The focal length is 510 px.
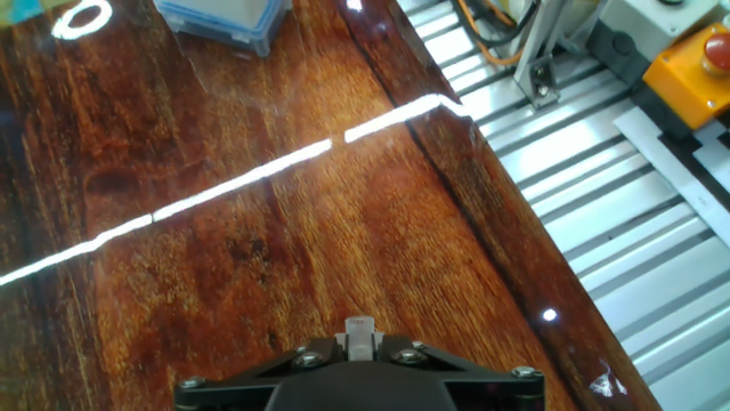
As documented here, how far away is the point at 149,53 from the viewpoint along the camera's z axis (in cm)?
57.9

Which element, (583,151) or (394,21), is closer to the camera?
(583,151)

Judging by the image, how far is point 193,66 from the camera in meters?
0.571

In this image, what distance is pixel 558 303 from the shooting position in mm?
464

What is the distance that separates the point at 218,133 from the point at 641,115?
0.439 metres

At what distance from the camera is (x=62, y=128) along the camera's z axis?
0.544 metres

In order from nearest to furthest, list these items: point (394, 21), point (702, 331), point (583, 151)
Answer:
point (702, 331) < point (583, 151) < point (394, 21)

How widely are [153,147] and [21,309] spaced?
0.628ft

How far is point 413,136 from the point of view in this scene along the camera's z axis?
533 mm

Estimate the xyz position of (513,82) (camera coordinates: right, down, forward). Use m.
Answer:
(0.157, -0.127, 0.556)

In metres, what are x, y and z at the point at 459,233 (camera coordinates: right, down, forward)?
(0.086, 0.031, 0.491)

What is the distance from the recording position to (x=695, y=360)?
1.459 feet

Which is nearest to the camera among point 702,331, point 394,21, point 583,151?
point 702,331

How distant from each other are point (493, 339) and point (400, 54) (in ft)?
1.041

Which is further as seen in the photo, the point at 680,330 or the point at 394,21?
the point at 394,21

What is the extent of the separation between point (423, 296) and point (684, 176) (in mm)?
286

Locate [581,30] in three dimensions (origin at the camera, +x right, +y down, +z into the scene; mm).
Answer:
(231, -185, 564)

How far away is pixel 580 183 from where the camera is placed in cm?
51.0

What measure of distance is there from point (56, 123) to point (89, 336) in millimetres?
233

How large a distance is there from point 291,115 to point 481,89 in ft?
0.674

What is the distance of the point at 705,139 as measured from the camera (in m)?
0.523

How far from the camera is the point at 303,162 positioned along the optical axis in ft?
1.715
